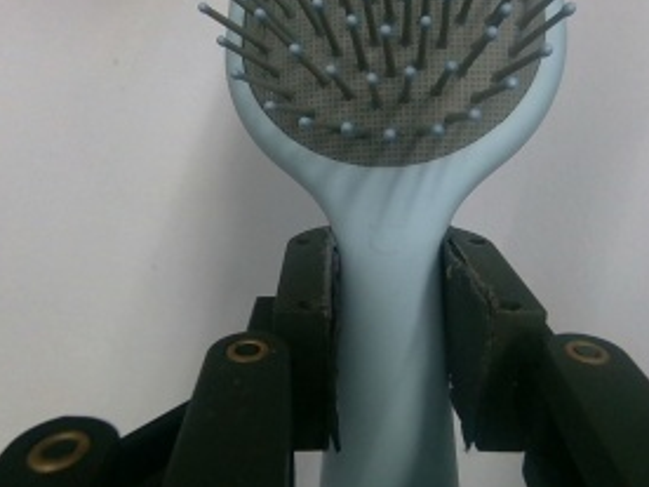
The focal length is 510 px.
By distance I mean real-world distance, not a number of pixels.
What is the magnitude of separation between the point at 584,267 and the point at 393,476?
0.14 meters

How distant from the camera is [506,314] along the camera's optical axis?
2.89 inches

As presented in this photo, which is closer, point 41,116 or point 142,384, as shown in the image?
point 142,384

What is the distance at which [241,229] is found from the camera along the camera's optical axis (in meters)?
0.22

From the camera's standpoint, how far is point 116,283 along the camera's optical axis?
0.23 m

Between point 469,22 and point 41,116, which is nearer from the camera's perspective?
point 469,22

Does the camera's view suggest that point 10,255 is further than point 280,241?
Yes

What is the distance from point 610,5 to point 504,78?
15.6 cm

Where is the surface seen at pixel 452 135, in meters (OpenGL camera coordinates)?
(0.024, 0.020, -0.095)

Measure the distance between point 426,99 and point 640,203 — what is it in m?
0.14

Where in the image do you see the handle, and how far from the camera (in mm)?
(389, 309), 94 mm

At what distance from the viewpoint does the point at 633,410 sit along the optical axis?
0.191ft

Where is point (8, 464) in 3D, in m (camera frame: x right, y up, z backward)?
(-0.034, -0.024, -0.056)

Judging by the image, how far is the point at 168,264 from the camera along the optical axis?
224 millimetres

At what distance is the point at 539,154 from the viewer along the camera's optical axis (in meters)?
0.20

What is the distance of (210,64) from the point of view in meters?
0.24

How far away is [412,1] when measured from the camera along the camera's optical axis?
9.2 centimetres

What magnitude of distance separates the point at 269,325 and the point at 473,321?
1.32 inches
